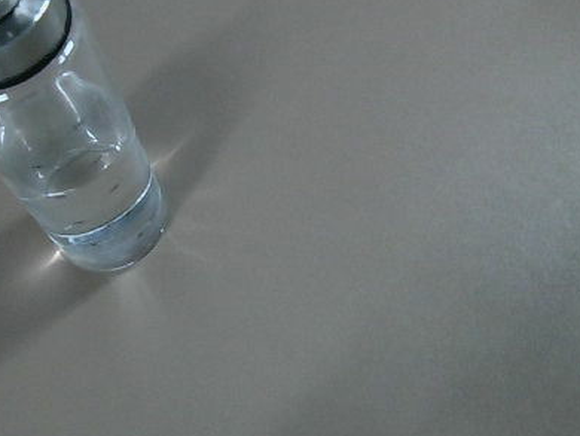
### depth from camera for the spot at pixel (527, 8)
40.6 centimetres.

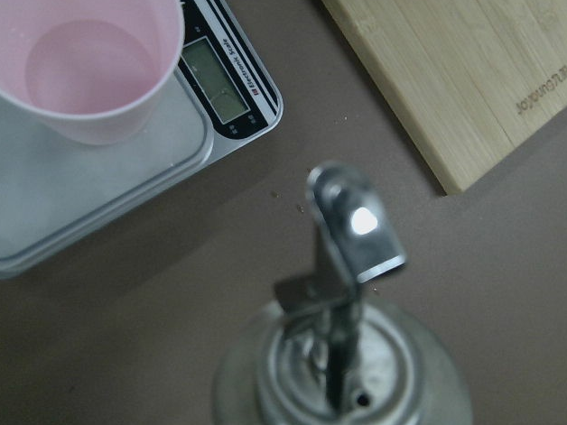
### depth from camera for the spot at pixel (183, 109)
24.1 centimetres.

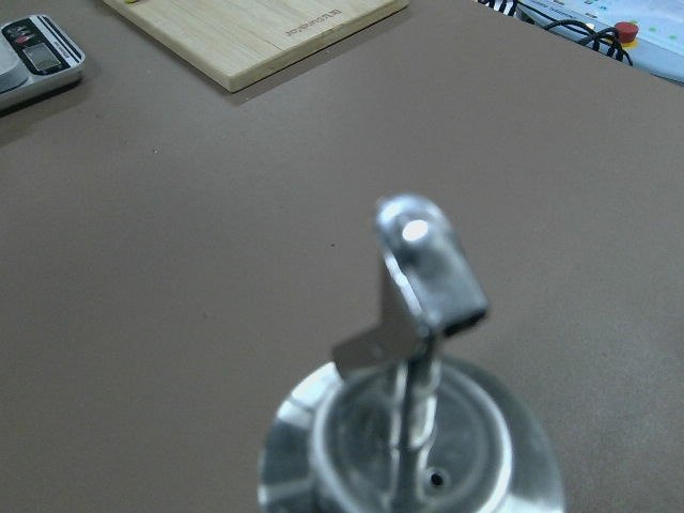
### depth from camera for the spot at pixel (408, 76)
46.3 centimetres.

